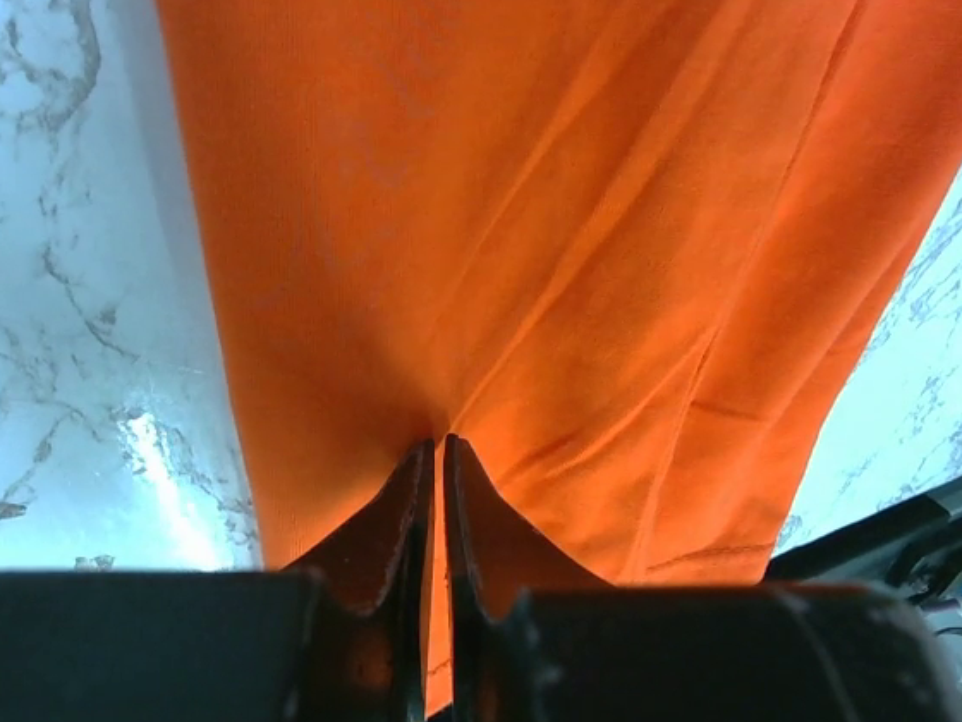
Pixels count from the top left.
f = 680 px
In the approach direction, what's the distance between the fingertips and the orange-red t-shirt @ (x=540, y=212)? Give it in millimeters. 28
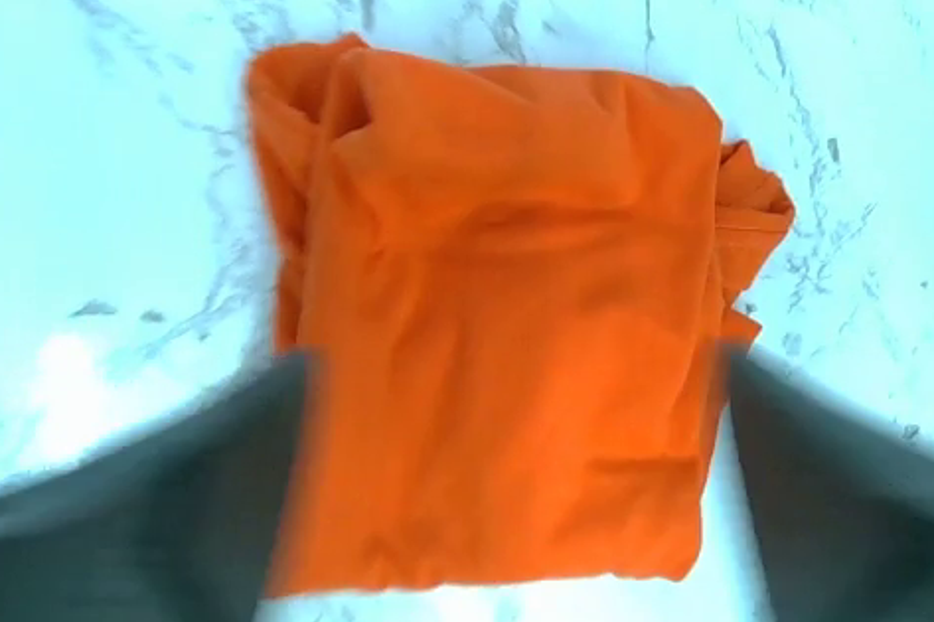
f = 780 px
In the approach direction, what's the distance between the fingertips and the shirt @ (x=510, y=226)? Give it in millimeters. 136
